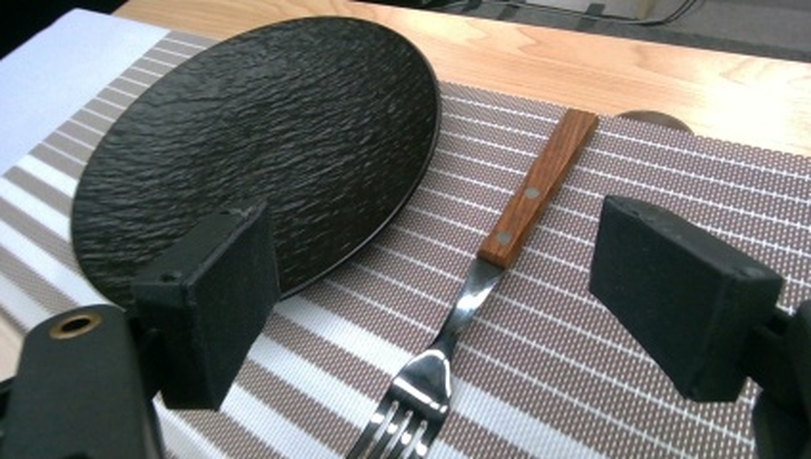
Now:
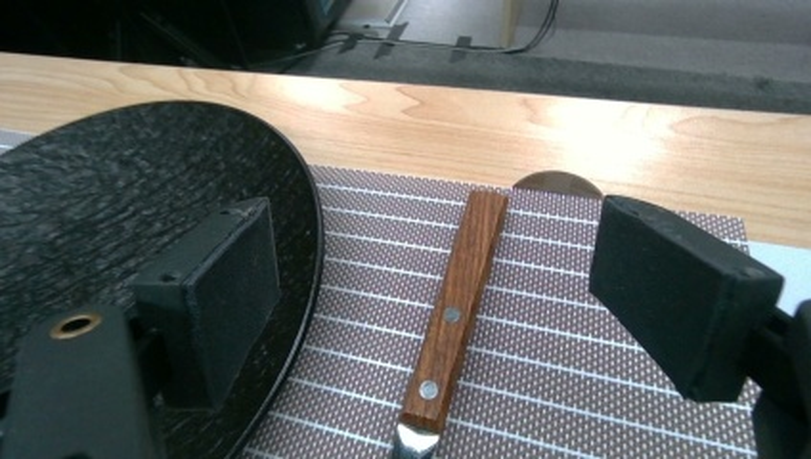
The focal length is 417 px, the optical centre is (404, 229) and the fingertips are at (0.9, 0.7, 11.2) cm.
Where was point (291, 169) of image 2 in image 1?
[420, 74]
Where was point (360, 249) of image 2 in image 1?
[465, 146]
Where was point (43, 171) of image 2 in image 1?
[235, 63]
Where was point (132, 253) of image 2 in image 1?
[291, 127]
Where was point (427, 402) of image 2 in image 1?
[500, 245]
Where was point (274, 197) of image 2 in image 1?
[403, 95]
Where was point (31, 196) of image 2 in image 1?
[225, 80]
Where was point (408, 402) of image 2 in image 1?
[485, 243]
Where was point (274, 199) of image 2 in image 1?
[403, 96]
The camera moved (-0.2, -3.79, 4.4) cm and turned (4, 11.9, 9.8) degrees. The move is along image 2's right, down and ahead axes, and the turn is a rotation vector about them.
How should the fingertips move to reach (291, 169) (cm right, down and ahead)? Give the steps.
In image 1: (420, 74)
Lens distortion: small
Corrected for the turn = (420, 74) rotated by (-4, -11.9, -9.8) degrees = (309, 111)
Parallax in y = 111 - 169 = -58 px
Pixels from centre = 111 - 229 = -118 px
Depth = (focal length * move down - pixels from centre * move ahead) / parallax = (417 * (-3.79) - (-118) * 4.4) / (-58) = (-1580.43 - (-519.2)) / (-58) = -1061.23 / (-58) = 18.3 cm
Right of the camera = (x - centre x) * depth / focal length = (291 - 404) * 18.3 / 417 = -5.0 cm
Down from the camera = (y - centre y) * depth / focal length = (169 - 229) * 18.3 / 417 = -2.6 cm
From the fingertips = (right, down, depth) - fingertips = (-5.0, -2.6, 18.3) - (0.9, 0.7, 11.2) = (-5.9, -3.3, 7.1) cm
Would the fingertips close on that exact spot? no
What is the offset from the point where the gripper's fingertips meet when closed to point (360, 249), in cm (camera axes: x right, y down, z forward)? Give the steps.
In image 1: (465, 146)
Lens distortion: small
Corrected for the turn = (465, 146) rotated by (-4, -11.9, -9.8) degrees = (366, 175)
Parallax in y = 175 - 249 = -74 px
Pixels from centre = 175 - 229 = -54 px
Depth = (focal length * move down - pixels from centre * move ahead) / parallax = (417 * (-3.79) - (-54) * 4.4) / (-74) = (-1580.43 - (-237.6)) / (-74) = -1342.83 / (-74) = 18.1 cm
Right of the camera = (x - centre x) * depth / focal length = (360 - 404) * 18.1 / 417 = -1.9 cm
Down from the camera = (y - centre y) * depth / focal length = (249 - 229) * 18.1 / 417 = 0.9 cm
From the fingertips = (right, down, depth) - fingertips = (-1.9, 0.9, 18.1) - (0.9, 0.7, 11.2) = (-2.8, 0.2, 6.9) cm
Would the fingertips close on that exact spot? no
